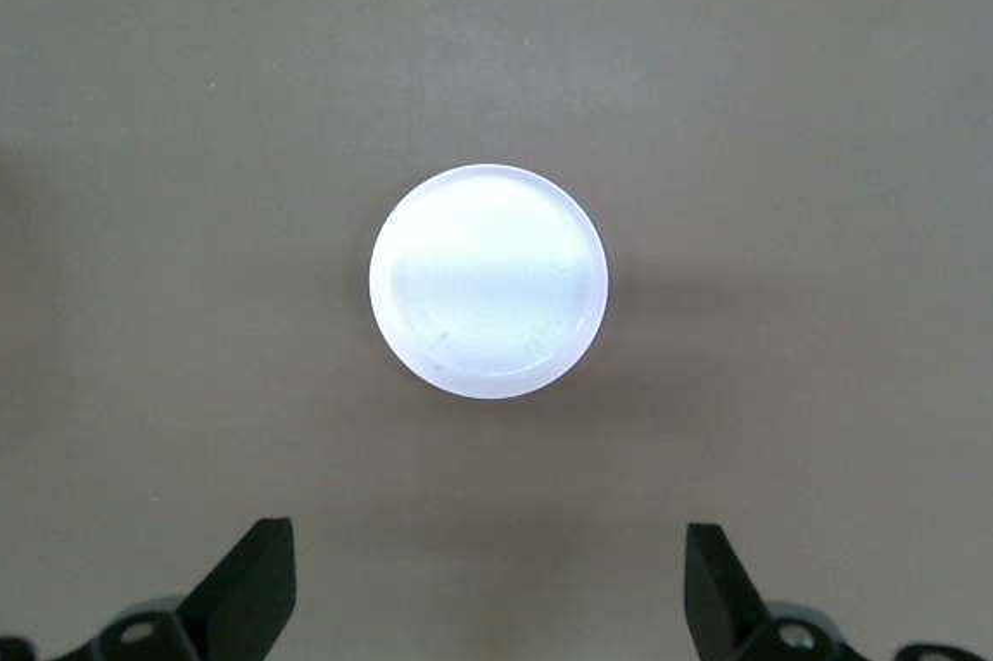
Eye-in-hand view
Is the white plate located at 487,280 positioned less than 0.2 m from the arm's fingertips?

no

